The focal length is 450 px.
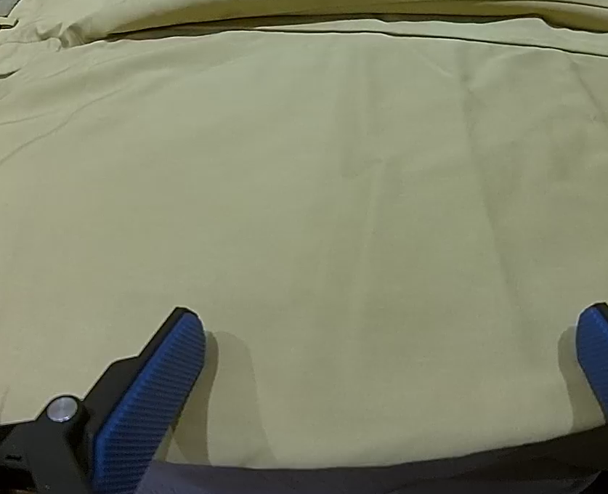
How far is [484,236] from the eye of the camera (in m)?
0.129

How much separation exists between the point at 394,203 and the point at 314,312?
0.151 feet

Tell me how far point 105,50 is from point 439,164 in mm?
207

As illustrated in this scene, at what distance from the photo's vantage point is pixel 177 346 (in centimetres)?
10.3

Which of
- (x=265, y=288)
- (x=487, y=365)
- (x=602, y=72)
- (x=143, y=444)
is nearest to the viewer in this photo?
(x=143, y=444)

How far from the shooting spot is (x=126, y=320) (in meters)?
0.129

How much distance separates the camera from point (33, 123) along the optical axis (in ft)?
0.659

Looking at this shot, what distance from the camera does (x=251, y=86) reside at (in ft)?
0.637

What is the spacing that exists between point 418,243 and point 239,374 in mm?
65

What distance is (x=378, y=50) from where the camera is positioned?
0.658 feet

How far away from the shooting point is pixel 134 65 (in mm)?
217

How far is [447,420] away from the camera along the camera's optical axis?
0.099 metres

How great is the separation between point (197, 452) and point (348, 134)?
0.122 metres

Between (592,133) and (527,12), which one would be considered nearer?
(592,133)

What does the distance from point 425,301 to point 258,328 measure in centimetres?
4.6

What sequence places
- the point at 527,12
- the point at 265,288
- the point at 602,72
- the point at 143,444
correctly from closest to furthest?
the point at 143,444 → the point at 265,288 → the point at 602,72 → the point at 527,12

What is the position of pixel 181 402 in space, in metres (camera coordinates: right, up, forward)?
(-0.031, -0.038, 0.103)

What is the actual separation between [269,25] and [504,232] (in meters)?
0.176

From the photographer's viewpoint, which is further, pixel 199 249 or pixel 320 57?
pixel 320 57

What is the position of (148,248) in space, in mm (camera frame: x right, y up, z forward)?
(-53, -1, 145)

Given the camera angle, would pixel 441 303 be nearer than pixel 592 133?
Yes

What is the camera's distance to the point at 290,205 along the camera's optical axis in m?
0.148

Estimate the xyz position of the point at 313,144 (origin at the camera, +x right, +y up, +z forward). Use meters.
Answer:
(0.003, 0.038, 0.166)
